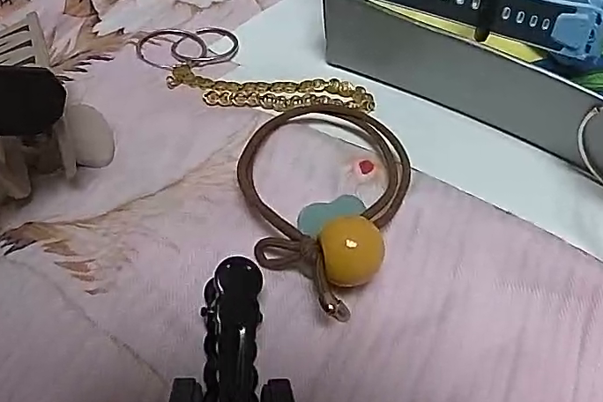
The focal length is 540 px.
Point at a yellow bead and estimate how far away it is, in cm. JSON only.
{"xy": [353, 246], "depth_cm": 13.0}
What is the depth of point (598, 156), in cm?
14.7
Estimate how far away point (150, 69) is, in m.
0.213
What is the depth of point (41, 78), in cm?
13.2
